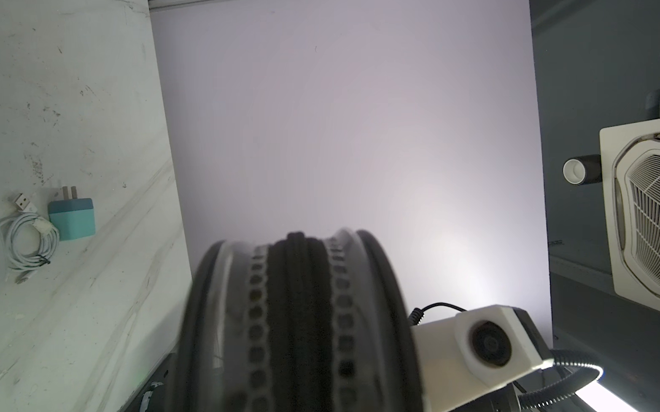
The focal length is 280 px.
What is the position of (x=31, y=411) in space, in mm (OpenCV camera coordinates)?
(-306, 197, 284)

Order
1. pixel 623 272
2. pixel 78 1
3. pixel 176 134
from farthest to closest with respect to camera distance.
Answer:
1. pixel 623 272
2. pixel 176 134
3. pixel 78 1

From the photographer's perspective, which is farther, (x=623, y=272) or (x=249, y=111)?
(x=623, y=272)

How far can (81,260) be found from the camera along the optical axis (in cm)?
36.4

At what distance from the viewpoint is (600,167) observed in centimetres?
177.6

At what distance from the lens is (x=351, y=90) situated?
72.9 cm

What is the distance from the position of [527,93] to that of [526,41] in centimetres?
12.3

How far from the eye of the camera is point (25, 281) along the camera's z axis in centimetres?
29.0

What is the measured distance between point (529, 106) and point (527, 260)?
38.7 cm

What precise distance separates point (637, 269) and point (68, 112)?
2521 millimetres

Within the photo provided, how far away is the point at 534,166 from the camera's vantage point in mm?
787

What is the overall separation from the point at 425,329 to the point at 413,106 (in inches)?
25.95

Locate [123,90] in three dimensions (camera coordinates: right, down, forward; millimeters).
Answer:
(-382, -199, 492)

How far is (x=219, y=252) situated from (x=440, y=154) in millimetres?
770

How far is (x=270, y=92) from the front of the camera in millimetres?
715

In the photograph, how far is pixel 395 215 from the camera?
779 millimetres

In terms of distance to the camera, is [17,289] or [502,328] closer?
[502,328]

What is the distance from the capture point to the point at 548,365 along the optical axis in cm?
17.2

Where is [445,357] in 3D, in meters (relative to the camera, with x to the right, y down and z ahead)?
(0.068, 0.084, 0.179)

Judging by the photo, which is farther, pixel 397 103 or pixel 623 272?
pixel 623 272

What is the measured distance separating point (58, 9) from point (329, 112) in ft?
1.733

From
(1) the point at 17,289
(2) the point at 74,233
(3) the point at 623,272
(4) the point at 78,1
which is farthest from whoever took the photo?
(3) the point at 623,272

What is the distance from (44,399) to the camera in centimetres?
29.8
